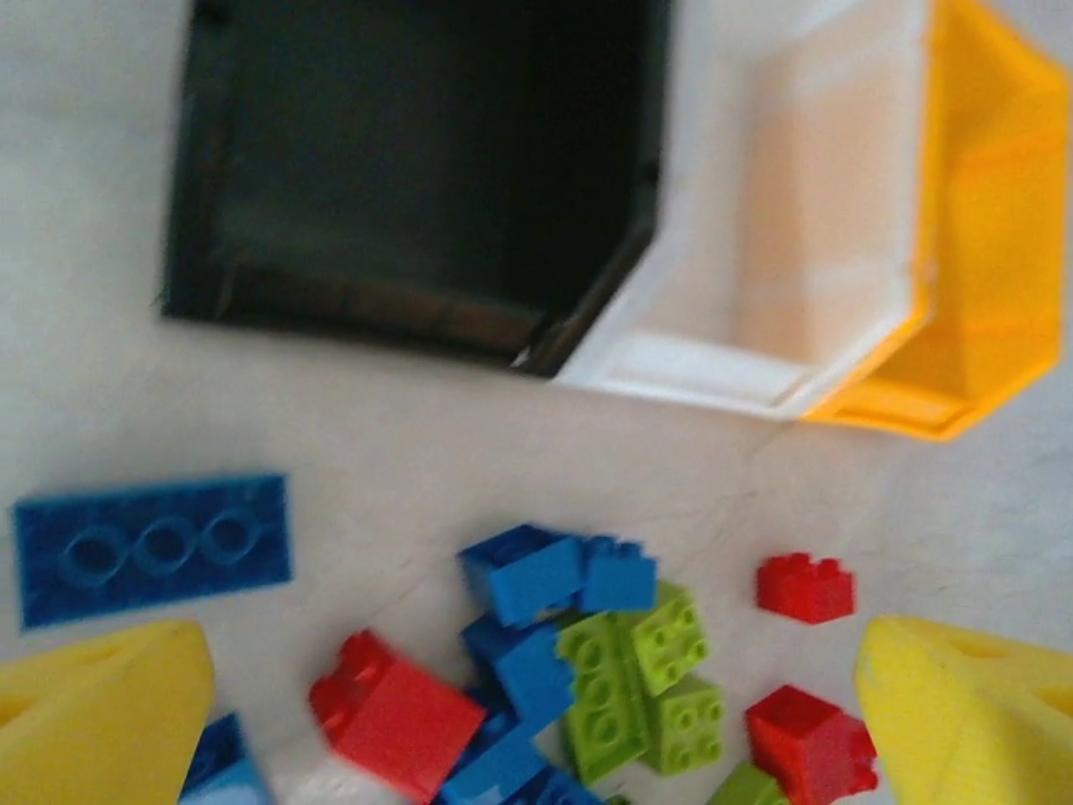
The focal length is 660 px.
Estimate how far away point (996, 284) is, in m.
0.323
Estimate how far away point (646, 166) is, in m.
0.185
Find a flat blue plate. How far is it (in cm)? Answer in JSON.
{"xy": [151, 545], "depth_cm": 17.4}
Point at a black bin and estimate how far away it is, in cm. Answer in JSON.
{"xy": [419, 168], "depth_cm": 23.0}
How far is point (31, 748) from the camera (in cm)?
6.2
